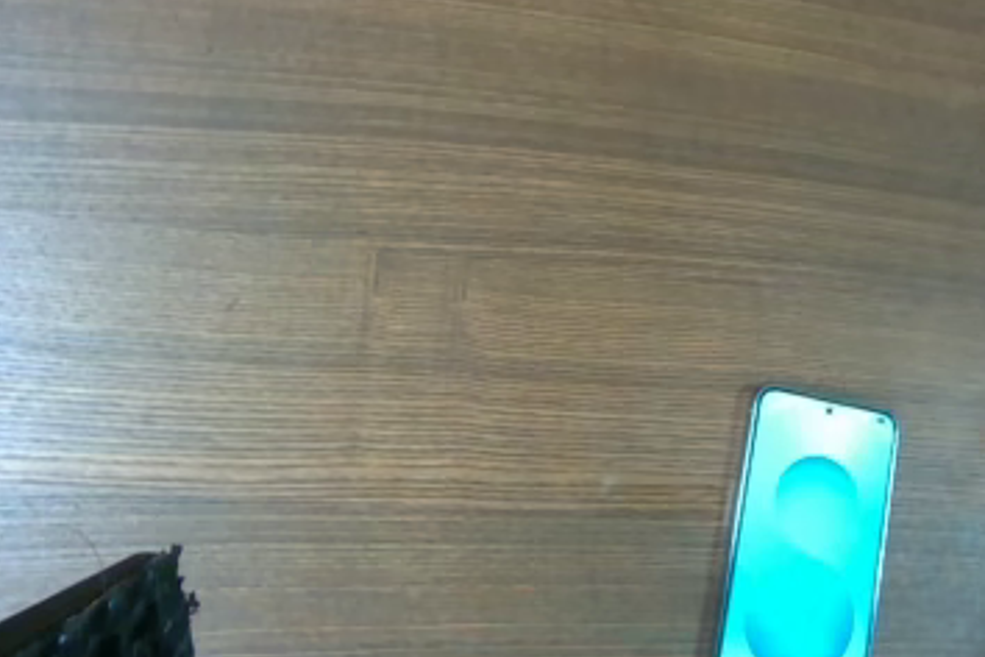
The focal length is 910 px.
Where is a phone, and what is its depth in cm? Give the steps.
Position in the image: (819, 471)
Opposite edges: (730, 558), (877, 579)
Size in the image = √((877 − 730)² + (579 − 558)²) = 148 px
True size ≈ 6.7 cm
Depth = focal length × true size / size in the image = 910 × 6.7 / 148 = 41.2 cm
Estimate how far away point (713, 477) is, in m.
0.395
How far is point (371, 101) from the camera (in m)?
0.384
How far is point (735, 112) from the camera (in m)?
0.429
